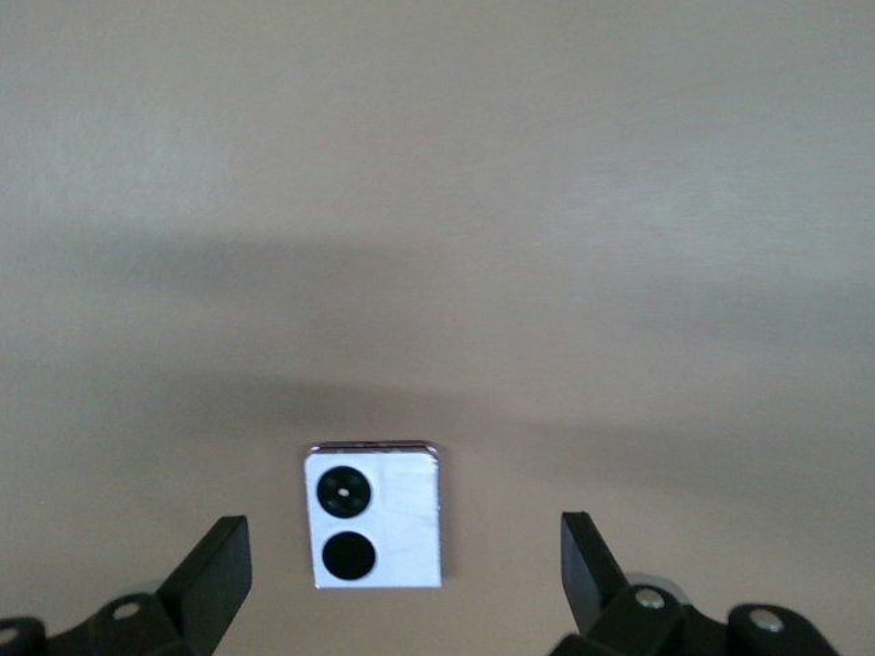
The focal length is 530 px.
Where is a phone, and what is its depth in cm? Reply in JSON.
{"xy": [372, 491], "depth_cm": 29.2}
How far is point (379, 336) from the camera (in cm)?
29.5
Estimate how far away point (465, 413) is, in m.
0.300
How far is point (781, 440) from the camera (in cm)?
29.2
